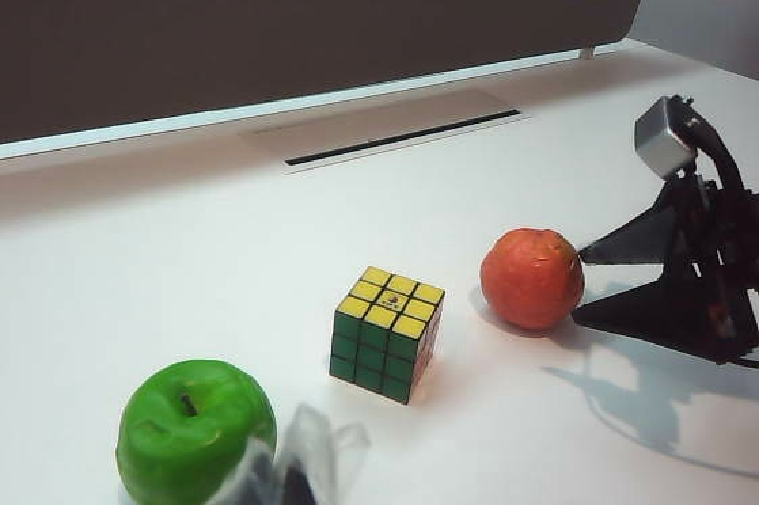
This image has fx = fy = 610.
Viewed in portrait after an anticlockwise quarter-turn, does the fruit seen at <531, 270> lie toward the bottom or top?
top
Pulling a string tight with the fruit seen at <531, 270> as the anchor and the cube seen at <386, 321> as the far end, which way does it stretch in the image, left or right?
left
